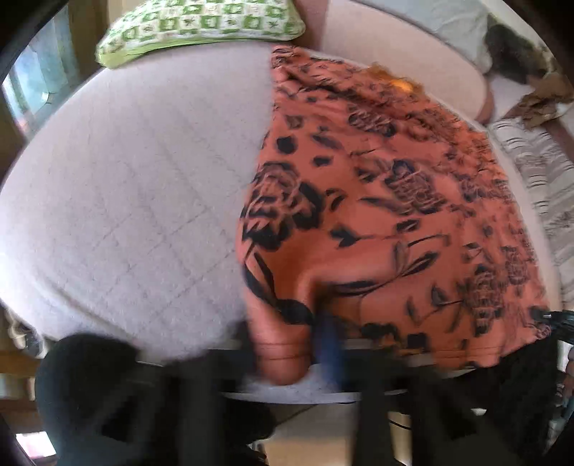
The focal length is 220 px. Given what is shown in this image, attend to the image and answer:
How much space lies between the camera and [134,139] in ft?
0.489

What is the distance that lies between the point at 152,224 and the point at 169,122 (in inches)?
4.71

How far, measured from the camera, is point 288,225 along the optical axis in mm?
121

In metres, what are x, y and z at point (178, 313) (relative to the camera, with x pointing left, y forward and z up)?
(0.055, 0.100, -0.035)

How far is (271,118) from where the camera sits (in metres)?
0.182

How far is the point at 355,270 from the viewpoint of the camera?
119 millimetres

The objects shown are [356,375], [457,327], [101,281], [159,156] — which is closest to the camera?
[356,375]

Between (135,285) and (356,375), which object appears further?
(135,285)

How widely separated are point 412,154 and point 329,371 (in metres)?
0.224

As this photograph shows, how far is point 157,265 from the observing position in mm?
107

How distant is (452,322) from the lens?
11.7 centimetres

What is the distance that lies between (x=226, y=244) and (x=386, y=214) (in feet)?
0.361

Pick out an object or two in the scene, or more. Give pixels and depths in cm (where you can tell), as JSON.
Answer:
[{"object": "striped cloth", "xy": [538, 179]}, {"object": "pale quilted mattress", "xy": [125, 186], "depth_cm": 12.5}]

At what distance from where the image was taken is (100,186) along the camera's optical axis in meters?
0.122

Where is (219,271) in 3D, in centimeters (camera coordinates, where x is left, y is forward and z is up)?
(3.6, 11.3, -1.3)

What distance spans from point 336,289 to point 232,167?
0.354 feet

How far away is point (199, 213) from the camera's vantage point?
0.126m

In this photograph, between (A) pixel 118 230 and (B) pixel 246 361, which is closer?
(B) pixel 246 361
